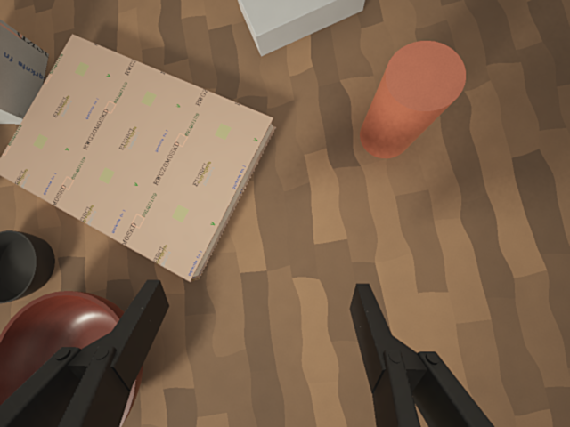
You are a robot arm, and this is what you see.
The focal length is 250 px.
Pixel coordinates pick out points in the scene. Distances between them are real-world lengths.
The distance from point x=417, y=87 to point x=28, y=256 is 32.1 cm.
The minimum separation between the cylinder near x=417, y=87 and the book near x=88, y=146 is 7.0 cm.
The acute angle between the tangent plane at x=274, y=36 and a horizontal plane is 90°.
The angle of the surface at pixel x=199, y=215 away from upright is 90°.
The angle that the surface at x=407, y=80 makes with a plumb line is 90°.
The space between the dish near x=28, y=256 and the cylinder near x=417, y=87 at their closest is 27.7 cm.
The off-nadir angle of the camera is 9°.
